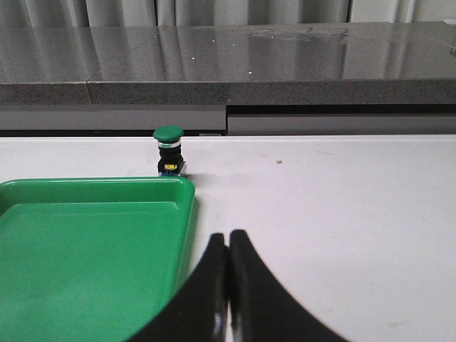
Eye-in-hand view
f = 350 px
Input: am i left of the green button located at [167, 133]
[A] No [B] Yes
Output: [A] No
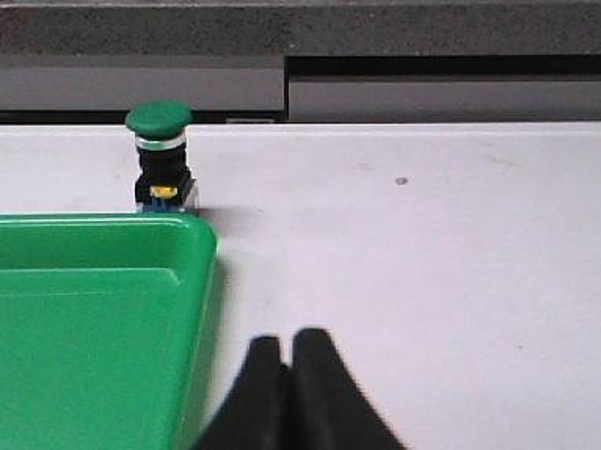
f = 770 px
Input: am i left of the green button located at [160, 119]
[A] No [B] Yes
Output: [A] No
